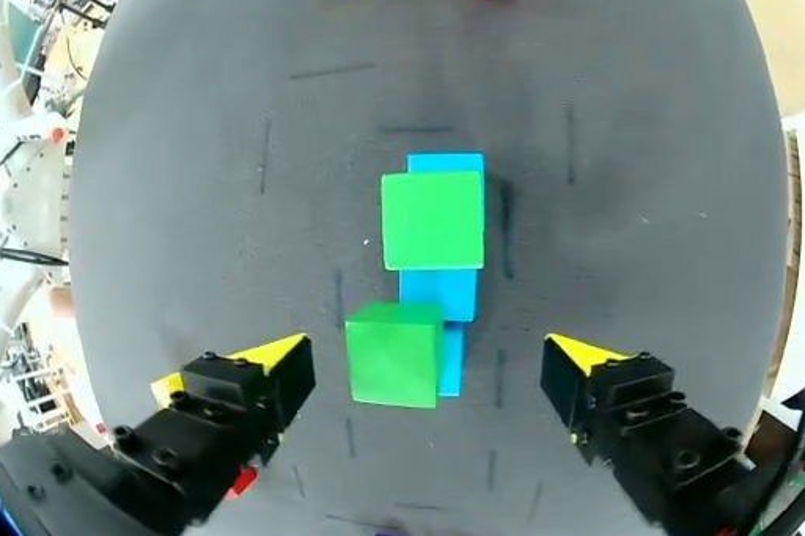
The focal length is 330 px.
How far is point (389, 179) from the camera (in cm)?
10.0
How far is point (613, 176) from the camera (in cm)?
14.9
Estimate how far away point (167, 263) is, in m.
0.176
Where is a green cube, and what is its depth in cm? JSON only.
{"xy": [431, 211], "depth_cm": 9.8}
